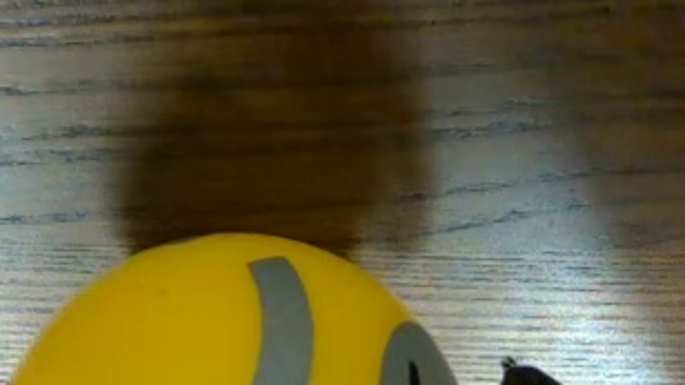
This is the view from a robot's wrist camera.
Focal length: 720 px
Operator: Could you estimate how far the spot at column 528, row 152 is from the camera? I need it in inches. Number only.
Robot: 4.0
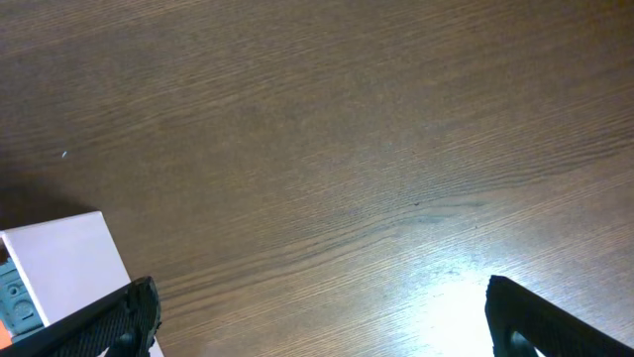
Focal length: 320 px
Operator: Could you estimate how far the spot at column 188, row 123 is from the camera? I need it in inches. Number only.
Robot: 11.9
